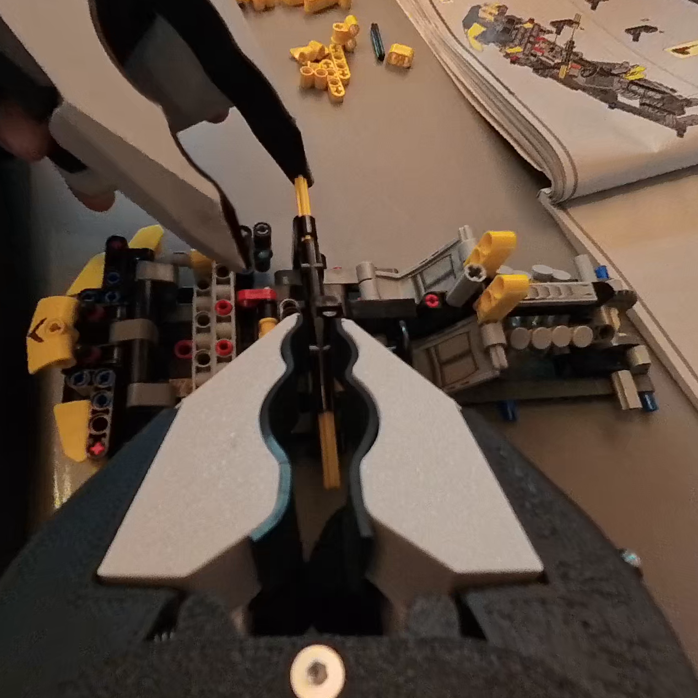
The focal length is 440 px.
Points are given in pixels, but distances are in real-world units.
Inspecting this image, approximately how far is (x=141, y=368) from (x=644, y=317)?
0.725 ft

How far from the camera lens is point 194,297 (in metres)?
0.165

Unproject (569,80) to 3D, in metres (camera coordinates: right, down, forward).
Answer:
(0.128, -0.157, 0.279)

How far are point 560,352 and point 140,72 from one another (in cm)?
19.1

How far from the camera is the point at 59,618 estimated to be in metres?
0.055

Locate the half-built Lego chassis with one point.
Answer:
(455, 327)

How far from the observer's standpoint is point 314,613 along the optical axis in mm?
144

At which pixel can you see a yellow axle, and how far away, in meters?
[328, 453], 0.130 meters

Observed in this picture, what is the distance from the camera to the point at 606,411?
196 millimetres

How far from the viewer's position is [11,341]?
15.8 centimetres

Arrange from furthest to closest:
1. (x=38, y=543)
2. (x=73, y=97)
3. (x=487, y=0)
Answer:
(x=487, y=0)
(x=73, y=97)
(x=38, y=543)

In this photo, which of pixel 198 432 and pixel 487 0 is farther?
pixel 487 0

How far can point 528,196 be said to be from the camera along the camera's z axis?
0.248 meters

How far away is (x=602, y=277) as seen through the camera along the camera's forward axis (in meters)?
0.211

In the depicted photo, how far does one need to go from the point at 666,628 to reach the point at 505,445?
0.035m

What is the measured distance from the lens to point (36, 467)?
15.0cm

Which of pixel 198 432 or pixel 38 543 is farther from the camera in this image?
pixel 198 432

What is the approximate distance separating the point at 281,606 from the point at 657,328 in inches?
8.04

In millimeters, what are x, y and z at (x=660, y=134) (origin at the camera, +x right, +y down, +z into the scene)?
(162, -112, 251)
